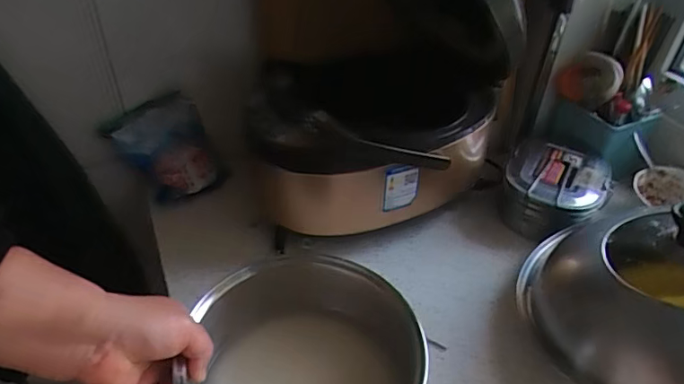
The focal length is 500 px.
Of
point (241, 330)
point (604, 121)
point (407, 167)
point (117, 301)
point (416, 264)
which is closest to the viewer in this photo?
point (117, 301)

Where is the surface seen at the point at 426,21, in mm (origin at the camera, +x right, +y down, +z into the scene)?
(130, -261, 767)

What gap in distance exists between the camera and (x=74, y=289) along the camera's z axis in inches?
14.37

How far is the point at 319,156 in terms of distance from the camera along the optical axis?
0.546 m

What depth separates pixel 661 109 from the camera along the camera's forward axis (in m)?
0.713

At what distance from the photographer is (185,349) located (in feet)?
1.330

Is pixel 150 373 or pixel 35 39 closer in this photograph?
pixel 150 373

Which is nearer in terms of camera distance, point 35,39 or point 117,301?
point 117,301

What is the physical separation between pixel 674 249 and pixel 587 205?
167 mm

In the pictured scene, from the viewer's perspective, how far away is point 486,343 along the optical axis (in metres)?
0.562

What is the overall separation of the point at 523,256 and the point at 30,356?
0.543m

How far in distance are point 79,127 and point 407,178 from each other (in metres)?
0.447

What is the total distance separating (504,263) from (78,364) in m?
0.497

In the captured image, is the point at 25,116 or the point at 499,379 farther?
the point at 25,116

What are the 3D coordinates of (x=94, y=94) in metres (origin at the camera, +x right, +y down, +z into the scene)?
(-0.344, -0.136, 0.699)

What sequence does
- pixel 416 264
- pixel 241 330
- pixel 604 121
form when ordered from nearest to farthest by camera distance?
pixel 241 330
pixel 416 264
pixel 604 121

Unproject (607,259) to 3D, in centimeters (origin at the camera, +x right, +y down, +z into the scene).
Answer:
(26.7, 6.8, 50.6)

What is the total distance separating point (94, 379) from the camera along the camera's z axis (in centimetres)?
36.7

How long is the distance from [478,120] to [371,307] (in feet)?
0.891

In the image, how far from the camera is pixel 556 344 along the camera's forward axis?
1.757ft

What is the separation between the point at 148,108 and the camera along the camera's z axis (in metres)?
0.682

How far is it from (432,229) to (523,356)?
0.682 ft

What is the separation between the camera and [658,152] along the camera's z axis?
0.748 m
